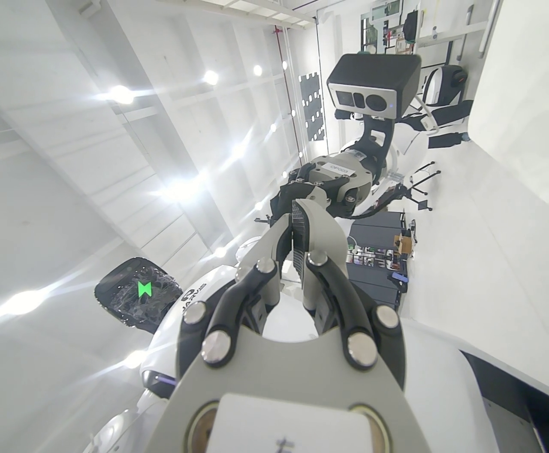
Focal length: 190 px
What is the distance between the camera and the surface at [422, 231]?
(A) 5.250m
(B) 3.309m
B
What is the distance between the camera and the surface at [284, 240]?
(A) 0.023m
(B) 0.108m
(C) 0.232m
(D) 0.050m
B
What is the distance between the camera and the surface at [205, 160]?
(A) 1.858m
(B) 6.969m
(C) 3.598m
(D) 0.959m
C
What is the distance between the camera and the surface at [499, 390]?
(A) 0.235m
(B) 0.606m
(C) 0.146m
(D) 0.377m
D
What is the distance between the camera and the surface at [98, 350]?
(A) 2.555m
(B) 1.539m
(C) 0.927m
A
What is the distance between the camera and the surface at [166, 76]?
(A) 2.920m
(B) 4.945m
A
